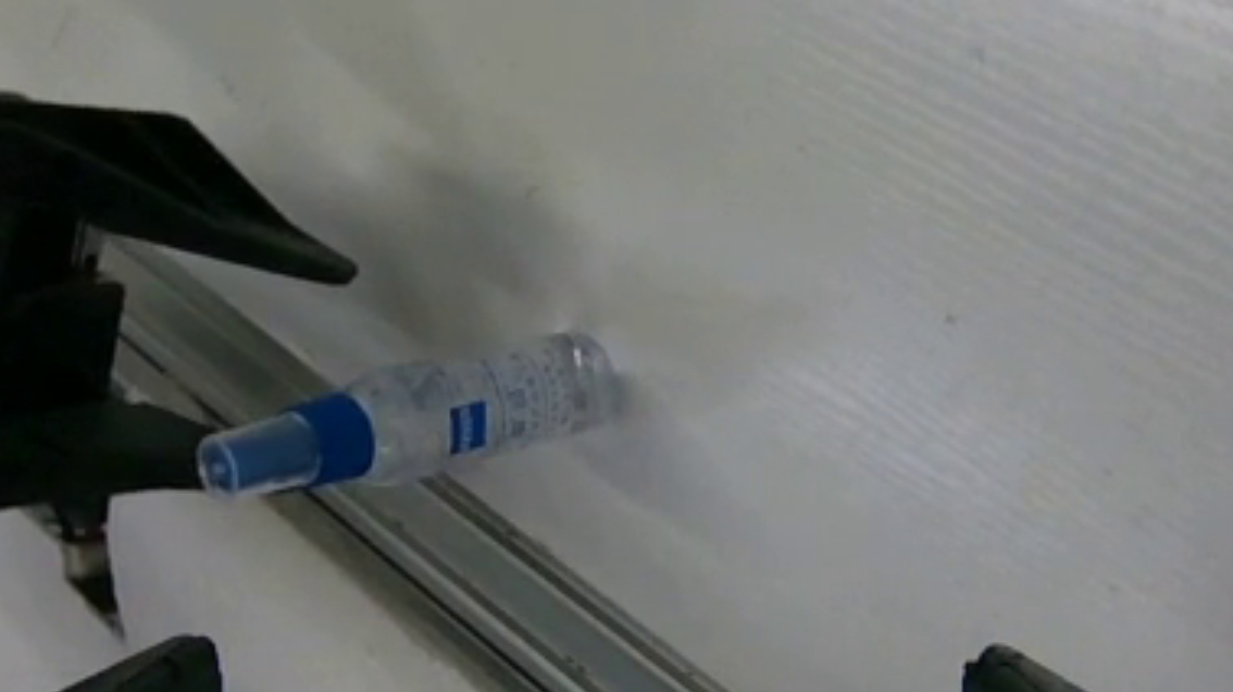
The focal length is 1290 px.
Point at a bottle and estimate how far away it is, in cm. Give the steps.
Location: (406, 419)
Endpoints: (389, 367), (422, 476)
Apparent size = sqrt((422 - 389)^2 + (476 - 367)^2) = 114 px
Actual size ≈ 3.1 cm
Distance = focal length * actual size / apparent size = 1290 * 3.1 / 114 = 35.1 cm
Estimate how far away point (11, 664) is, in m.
0.75
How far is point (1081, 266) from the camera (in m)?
0.29
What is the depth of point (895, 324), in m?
0.33
